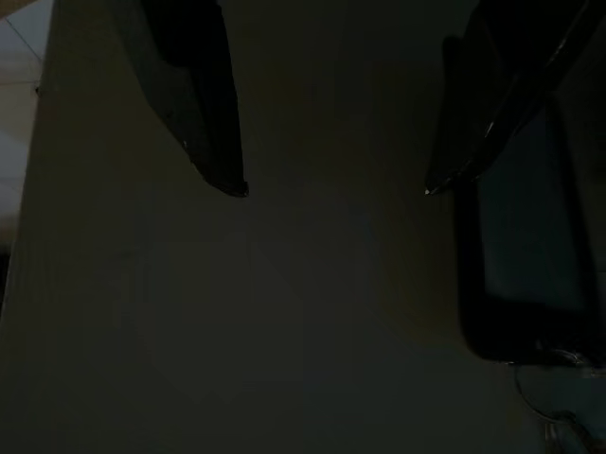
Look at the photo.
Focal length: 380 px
depth gap pixel (251, 293) vs pixel (470, 142)	39 millimeters
pixel (134, 43) distance from viewpoint	63 millimeters
d_depth(pixel (556, 270), pixel (198, 164))	32 millimeters
